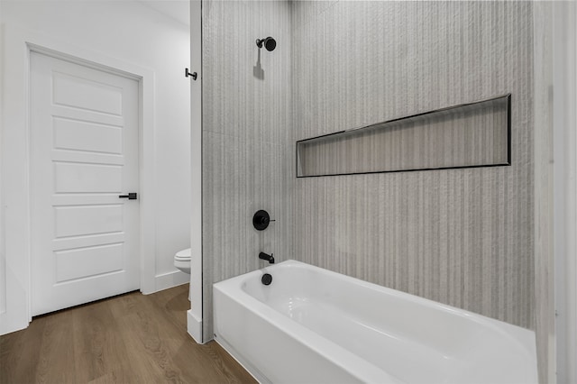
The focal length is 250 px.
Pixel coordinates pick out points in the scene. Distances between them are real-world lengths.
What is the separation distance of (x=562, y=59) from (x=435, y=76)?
1157 mm

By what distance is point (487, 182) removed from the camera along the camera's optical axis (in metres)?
1.12

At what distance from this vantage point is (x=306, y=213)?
1.95 m

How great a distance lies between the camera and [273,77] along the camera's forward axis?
75.4 inches

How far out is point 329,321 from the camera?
5.09 ft

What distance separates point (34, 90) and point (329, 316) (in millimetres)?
2704

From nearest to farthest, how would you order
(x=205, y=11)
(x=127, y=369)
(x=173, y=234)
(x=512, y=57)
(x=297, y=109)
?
(x=512, y=57), (x=127, y=369), (x=205, y=11), (x=297, y=109), (x=173, y=234)

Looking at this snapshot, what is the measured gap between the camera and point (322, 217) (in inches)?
72.4

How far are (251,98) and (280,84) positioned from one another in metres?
0.34

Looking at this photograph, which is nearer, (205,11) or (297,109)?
(205,11)

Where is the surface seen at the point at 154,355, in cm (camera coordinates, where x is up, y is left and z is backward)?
(-95, 77, -142)

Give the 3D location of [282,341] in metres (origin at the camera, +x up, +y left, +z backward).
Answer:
(-0.63, 0.02, -1.04)

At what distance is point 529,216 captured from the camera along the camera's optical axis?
1034mm

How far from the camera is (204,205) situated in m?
1.55

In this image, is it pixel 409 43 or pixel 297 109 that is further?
pixel 297 109

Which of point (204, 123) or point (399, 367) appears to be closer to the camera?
point (399, 367)

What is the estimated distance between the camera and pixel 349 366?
2.71 ft

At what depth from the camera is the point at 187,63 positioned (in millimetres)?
2609

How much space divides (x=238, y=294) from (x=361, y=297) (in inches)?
29.2

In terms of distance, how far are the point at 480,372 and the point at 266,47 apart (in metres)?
2.14

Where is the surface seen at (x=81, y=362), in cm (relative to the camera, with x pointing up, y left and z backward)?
(-95, 115, -137)

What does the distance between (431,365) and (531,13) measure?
5.20ft

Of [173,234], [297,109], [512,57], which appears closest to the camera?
[512,57]
